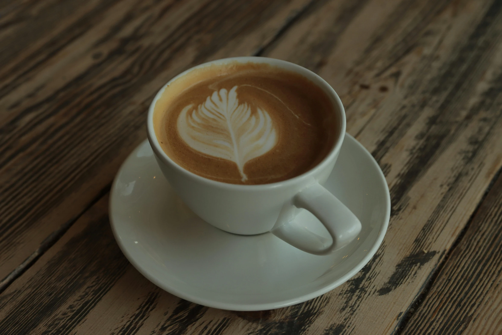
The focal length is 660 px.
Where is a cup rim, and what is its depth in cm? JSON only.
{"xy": [259, 186], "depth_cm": 30.8}
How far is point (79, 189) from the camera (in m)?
0.40
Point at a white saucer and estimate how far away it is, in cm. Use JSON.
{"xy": [238, 255], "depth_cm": 34.2}
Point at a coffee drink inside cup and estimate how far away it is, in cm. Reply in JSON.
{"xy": [245, 123], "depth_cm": 35.6}
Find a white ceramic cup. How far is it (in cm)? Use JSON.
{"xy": [271, 195], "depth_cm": 31.2}
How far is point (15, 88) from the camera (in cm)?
45.6
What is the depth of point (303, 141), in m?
0.35
